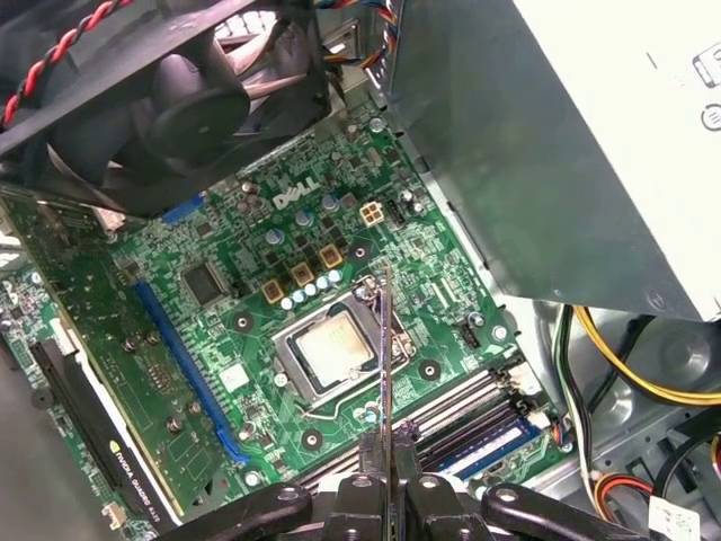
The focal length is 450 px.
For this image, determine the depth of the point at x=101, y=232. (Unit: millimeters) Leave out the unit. 236
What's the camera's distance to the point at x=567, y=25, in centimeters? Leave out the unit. 10
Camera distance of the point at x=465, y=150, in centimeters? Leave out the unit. 19
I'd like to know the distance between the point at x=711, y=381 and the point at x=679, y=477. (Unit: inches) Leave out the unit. 2
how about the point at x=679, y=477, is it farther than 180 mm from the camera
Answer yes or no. yes
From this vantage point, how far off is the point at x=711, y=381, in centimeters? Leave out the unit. 25
